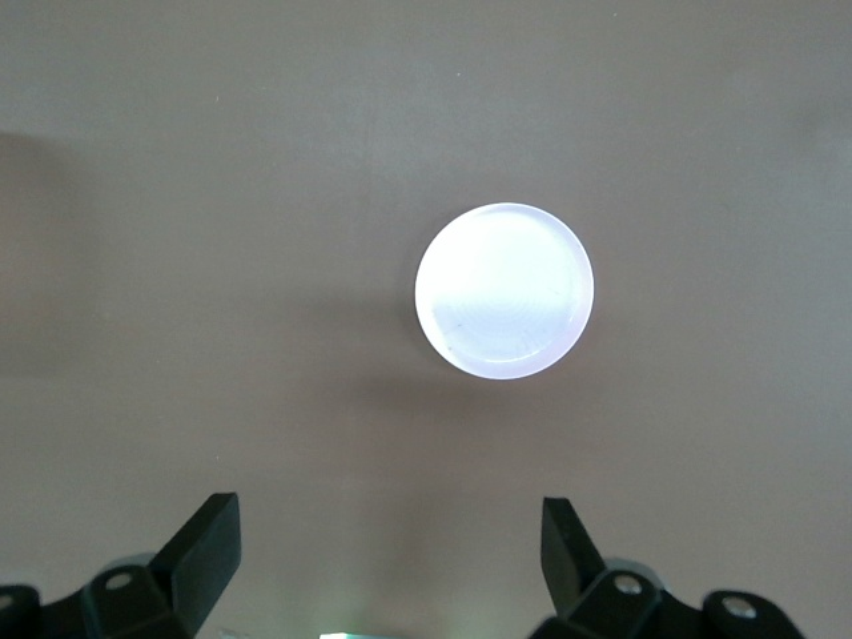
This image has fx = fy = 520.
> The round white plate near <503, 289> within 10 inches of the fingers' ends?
no
